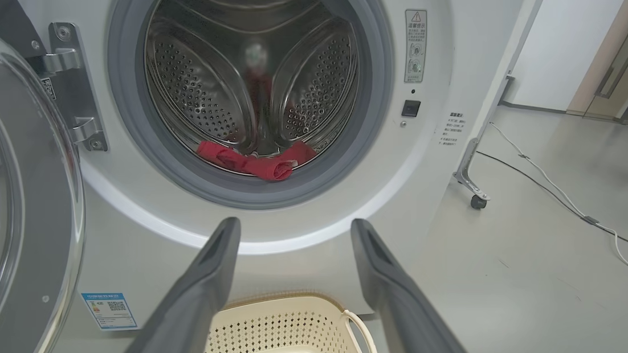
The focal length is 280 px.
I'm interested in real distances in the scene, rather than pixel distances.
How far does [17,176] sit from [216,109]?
1.656 feet

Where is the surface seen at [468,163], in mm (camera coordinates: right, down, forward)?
(618, -50, 1148)

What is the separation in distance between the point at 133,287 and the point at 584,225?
1.466 meters

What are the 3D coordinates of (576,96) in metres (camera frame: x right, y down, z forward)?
(2.702, -0.827, 2.895)

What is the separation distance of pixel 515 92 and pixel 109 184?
3536 millimetres

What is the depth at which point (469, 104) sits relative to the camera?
13.98 inches

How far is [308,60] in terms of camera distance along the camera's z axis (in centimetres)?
56.1

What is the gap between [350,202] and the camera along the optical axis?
1.386 feet

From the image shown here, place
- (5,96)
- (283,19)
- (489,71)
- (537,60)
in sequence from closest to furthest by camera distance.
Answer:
(5,96)
(489,71)
(283,19)
(537,60)

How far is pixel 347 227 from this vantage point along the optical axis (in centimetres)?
42.7

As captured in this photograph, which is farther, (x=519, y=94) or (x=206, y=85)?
(x=519, y=94)

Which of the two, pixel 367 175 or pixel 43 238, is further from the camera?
pixel 367 175

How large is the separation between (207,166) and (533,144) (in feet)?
7.228

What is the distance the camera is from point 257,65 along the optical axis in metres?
0.603

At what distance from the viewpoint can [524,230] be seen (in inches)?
38.79

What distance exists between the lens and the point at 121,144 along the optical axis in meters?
0.318

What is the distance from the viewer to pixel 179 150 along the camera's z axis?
1.201ft

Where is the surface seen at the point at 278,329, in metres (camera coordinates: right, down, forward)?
(-0.060, 0.265, 0.472)

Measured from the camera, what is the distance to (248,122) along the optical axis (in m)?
0.696

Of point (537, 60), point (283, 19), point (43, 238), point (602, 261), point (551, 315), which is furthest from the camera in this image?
point (537, 60)

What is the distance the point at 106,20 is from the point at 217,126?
42.9 centimetres

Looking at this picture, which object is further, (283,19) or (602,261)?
(602,261)

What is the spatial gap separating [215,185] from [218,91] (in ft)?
1.179
